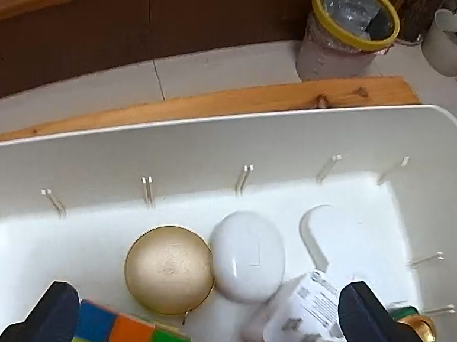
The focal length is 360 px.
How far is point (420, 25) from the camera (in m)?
1.127
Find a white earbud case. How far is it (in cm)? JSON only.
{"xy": [247, 254], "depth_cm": 20.7}
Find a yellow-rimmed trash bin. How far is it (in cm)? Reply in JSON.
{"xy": [350, 27], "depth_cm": 87.2}
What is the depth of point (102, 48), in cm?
93.1
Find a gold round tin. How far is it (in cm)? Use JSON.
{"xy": [169, 269], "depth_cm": 20.4}
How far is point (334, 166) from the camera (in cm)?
23.3
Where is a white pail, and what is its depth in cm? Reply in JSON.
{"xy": [449, 46], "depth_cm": 106.9}
